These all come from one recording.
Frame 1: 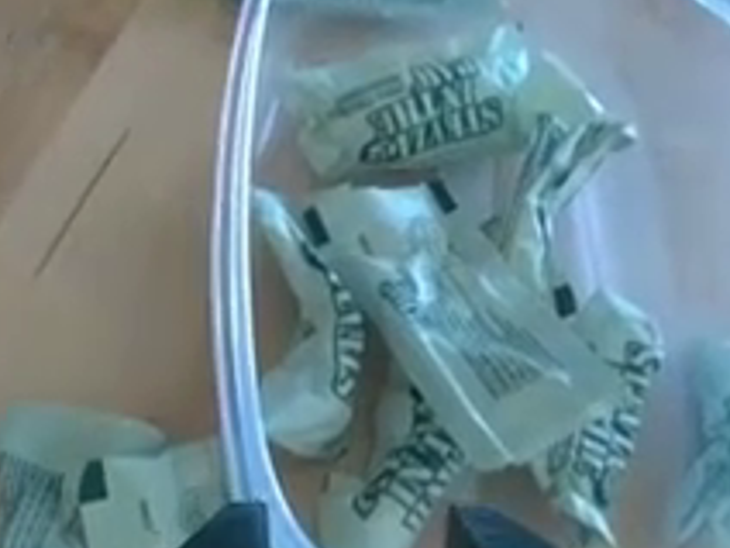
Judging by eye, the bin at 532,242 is 21.3 centimeters from the camera.
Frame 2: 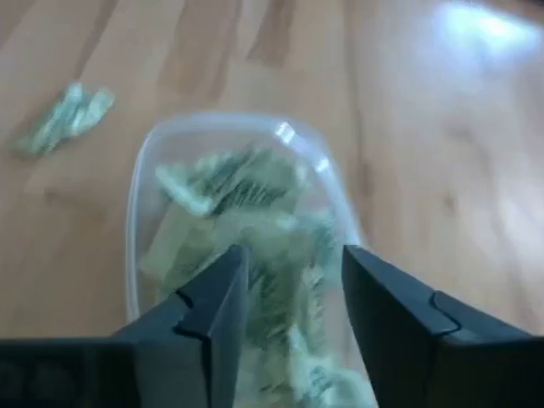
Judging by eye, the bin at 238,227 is 14.9 centimeters from the camera.
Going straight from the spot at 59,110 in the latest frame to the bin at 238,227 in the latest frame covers 13.4 centimeters.
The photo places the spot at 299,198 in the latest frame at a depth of 17.1 centimeters.
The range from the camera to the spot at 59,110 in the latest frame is 20.4 centimeters.
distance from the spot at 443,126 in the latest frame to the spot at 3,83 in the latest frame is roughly 30.9 centimeters
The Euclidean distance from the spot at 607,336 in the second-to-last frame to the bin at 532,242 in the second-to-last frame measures 2.3 centimeters.
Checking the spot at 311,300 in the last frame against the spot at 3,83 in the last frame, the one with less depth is the spot at 311,300 in the last frame.
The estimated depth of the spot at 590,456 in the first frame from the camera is 20.1 centimeters.
